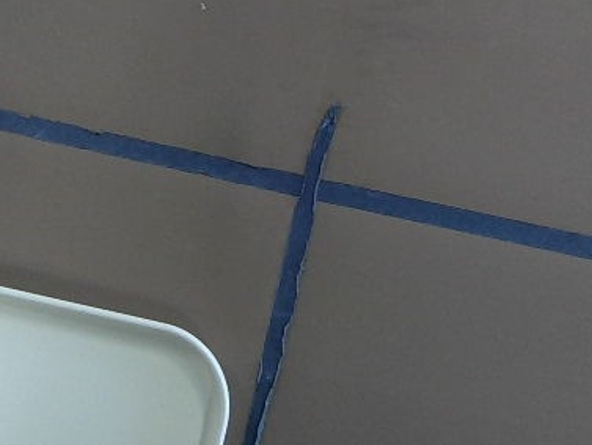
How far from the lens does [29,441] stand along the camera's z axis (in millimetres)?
316

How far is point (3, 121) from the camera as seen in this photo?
1.083 ft

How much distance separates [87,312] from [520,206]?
0.636 ft

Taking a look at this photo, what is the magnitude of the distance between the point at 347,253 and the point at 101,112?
0.129 m

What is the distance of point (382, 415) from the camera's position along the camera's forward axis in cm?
31.7

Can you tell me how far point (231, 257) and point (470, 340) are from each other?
4.30 inches

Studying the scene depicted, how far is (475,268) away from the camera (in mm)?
320

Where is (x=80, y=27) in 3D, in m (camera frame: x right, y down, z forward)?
(-0.100, -0.090, 0.333)

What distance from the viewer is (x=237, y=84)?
329 millimetres

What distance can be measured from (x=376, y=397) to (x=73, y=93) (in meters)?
0.191

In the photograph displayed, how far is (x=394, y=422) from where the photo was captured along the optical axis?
316 mm

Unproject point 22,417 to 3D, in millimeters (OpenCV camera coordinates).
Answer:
(-118, 84, 317)

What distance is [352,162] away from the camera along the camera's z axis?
0.325 m

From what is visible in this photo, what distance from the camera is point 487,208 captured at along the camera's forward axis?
32.2 cm

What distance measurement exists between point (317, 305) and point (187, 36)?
135 mm

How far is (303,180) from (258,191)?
0.068ft

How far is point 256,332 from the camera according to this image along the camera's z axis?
32.0 cm

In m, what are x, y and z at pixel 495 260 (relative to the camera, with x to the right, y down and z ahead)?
(0.086, 0.016, 0.320)
